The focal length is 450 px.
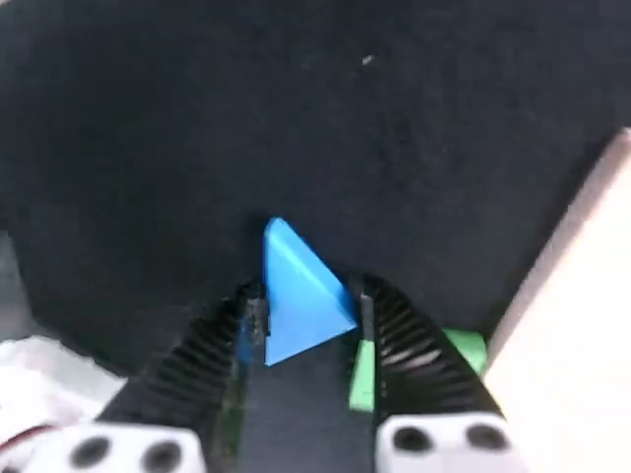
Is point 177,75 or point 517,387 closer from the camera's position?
point 177,75

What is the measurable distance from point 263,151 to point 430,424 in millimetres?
71

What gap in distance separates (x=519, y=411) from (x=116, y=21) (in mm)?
163

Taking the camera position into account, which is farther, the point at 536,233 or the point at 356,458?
the point at 356,458

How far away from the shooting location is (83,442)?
7.4 centimetres

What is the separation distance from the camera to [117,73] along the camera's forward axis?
0.340ft

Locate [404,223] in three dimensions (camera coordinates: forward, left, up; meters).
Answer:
(0.119, -0.025, 0.002)

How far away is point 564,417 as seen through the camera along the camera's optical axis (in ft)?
0.49

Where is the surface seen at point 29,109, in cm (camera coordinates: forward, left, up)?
(11.1, 6.9, 3.0)

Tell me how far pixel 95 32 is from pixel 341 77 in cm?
5.5

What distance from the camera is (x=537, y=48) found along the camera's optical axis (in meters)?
0.09

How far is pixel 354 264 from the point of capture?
12.9 cm

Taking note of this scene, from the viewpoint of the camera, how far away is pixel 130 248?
0.434 ft

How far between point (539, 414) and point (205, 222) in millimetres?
126

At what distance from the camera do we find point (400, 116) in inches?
4.07

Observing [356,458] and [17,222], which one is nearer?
[17,222]

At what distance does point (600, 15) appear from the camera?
0.09 metres

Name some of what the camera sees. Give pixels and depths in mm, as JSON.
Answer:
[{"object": "light-blue triangle", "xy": [297, 290], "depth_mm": 126}]
